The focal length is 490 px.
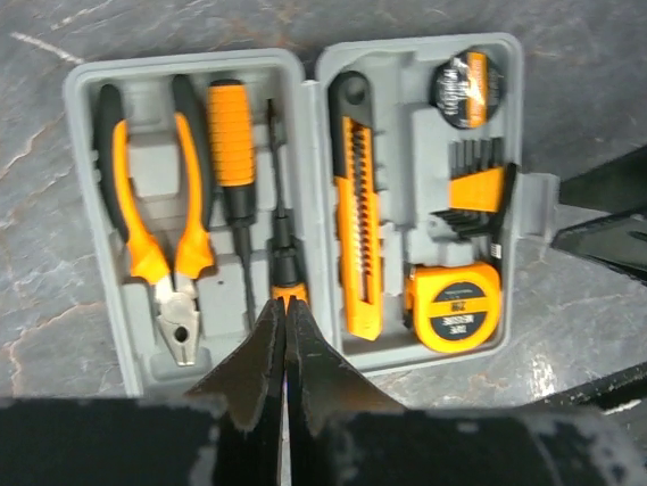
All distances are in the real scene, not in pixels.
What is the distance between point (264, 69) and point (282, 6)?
0.036m

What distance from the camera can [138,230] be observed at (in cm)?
26.1

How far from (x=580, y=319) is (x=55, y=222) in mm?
368

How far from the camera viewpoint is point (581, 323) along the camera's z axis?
0.381 m

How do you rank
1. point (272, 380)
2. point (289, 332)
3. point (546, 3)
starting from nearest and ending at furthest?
point (272, 380)
point (289, 332)
point (546, 3)

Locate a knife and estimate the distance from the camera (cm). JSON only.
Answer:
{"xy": [358, 233], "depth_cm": 29.2}

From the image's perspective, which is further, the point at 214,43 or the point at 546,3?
the point at 546,3

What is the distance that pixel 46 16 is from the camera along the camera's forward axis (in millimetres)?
244

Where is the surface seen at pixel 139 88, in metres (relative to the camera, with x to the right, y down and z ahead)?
(-0.100, -0.084, 0.261)

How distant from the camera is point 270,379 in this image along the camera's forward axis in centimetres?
8.5

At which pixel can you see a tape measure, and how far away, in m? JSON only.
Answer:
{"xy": [456, 307], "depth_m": 0.317}

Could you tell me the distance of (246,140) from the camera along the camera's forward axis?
0.265 metres

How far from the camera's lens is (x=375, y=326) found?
0.310m

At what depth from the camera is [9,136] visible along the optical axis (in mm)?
253

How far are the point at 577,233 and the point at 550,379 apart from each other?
166mm

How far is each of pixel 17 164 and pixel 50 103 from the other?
38 millimetres

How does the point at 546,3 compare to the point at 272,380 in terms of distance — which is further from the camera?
the point at 546,3

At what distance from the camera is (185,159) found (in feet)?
0.872

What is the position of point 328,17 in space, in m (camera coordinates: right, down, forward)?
(0.002, -0.127, 0.279)
